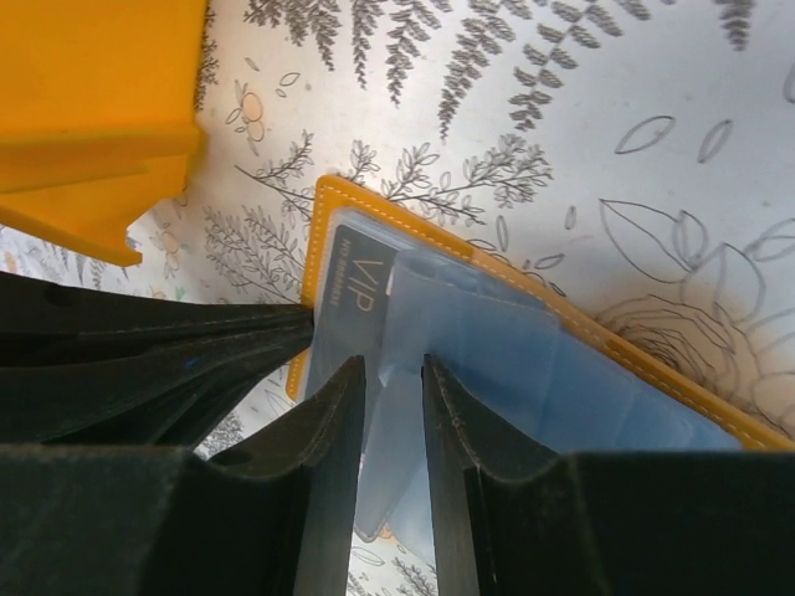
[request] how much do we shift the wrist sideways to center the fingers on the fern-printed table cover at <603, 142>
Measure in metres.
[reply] right: 0.049 metres
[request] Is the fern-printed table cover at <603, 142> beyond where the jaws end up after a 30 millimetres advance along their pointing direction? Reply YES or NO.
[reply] NO
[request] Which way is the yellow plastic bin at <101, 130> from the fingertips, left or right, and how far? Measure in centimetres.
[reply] left: 9.4 centimetres
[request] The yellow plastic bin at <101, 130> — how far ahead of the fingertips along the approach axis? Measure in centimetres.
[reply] 6.0 centimetres
